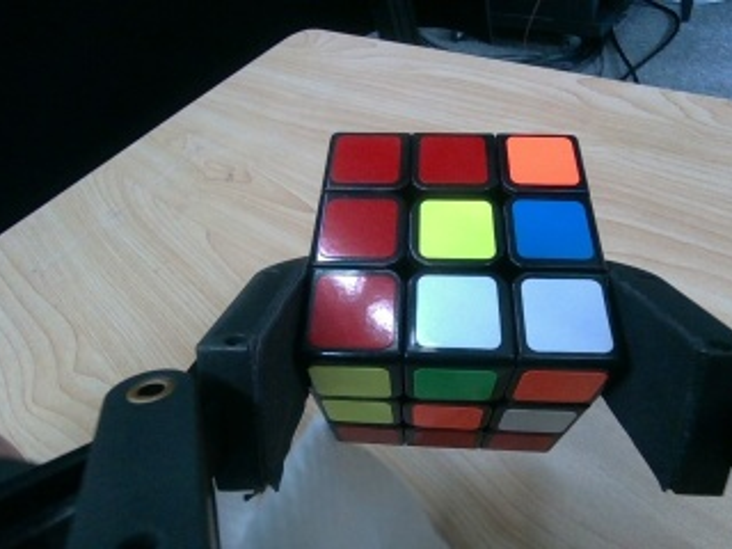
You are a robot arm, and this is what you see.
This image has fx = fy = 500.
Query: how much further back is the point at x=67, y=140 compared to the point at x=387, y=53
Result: 127 mm
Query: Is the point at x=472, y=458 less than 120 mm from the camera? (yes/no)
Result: no
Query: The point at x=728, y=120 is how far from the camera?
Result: 272 mm
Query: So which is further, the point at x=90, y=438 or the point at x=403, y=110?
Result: the point at x=403, y=110
